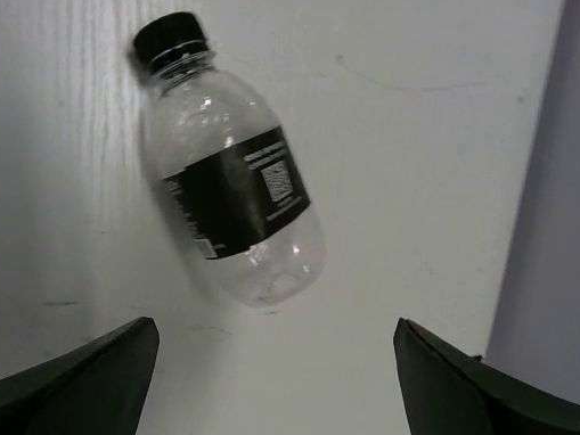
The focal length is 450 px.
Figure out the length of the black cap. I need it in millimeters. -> 31
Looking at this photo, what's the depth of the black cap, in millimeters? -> 189
